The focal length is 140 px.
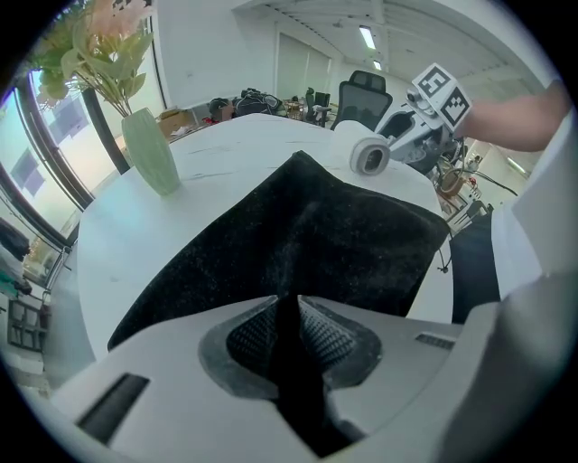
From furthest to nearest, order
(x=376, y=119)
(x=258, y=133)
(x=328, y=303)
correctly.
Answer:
(x=376, y=119), (x=258, y=133), (x=328, y=303)

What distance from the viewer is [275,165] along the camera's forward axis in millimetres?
227

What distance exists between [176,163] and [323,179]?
30.0 cm

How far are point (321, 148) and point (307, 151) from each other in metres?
0.04

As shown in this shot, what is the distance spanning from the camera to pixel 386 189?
8.57 inches

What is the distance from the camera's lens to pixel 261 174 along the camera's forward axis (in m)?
0.21

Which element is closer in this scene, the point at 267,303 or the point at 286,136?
the point at 267,303

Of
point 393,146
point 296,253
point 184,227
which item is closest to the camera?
point 296,253

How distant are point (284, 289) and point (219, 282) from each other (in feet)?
0.20

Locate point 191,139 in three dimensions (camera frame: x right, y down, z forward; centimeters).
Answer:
(-27.5, -25.7, 30.1)

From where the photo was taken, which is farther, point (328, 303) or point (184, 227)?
point (184, 227)

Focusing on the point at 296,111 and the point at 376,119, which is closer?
the point at 376,119

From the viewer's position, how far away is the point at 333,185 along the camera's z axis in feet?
0.53

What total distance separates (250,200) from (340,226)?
4.00 inches

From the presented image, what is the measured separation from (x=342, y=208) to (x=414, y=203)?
7.70 inches

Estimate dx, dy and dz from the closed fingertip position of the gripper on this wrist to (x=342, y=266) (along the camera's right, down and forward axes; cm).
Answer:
(4.2, -1.9, 0.8)

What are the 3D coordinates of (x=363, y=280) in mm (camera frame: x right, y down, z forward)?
(69, 47, 112)

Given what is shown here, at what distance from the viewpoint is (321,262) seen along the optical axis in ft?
0.39

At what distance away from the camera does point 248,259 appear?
0.12m

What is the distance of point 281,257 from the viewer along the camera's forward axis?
0.12 metres

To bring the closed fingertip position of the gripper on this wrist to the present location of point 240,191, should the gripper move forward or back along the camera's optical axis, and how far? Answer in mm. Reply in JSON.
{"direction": "forward", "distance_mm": 73}

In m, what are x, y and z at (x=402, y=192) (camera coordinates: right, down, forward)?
(0.227, -0.074, 0.221)

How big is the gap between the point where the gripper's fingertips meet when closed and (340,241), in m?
0.06

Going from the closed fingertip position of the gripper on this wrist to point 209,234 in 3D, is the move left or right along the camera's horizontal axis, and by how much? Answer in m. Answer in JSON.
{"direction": "left", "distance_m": 0.088}

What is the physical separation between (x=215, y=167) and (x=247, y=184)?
8.7 centimetres

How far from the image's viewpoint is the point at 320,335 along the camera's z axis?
7.6cm

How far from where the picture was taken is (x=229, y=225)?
139mm
